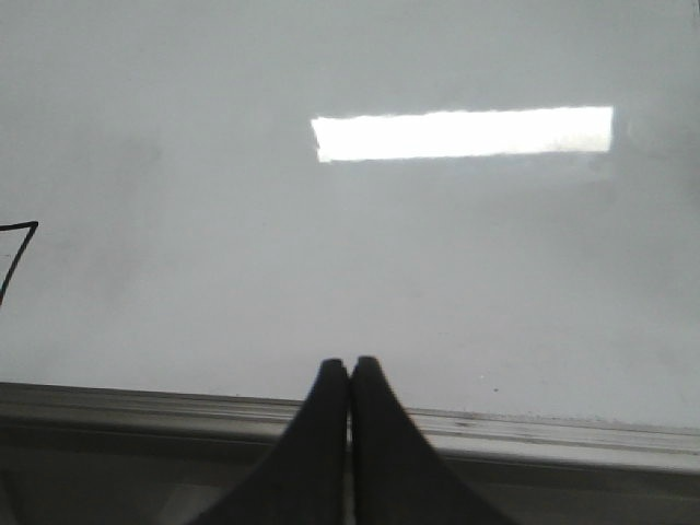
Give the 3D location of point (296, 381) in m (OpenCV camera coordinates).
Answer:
(-0.029, 0.065, 0.269)

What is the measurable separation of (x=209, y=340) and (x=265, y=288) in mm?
39

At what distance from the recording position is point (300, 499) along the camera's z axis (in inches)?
2.60

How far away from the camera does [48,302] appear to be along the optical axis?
11.66 inches

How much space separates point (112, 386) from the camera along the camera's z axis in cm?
27.8

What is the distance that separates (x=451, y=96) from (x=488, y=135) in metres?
0.03

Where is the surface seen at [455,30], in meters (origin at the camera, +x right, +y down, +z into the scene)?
(0.060, -0.130, 0.317)

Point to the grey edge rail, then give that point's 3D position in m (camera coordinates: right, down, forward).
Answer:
(526, 427), at (0.080, 0.081, 0.249)

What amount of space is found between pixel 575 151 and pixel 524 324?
0.10 m

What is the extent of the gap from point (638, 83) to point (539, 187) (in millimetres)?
81

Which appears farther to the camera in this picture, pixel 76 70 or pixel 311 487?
pixel 76 70

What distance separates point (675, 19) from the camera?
0.991ft

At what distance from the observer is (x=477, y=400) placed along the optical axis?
0.841 ft

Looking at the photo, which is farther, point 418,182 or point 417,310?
point 418,182

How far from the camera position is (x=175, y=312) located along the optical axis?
286 mm

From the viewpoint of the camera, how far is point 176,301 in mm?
288

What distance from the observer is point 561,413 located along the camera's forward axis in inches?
9.84

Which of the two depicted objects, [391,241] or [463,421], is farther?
[391,241]
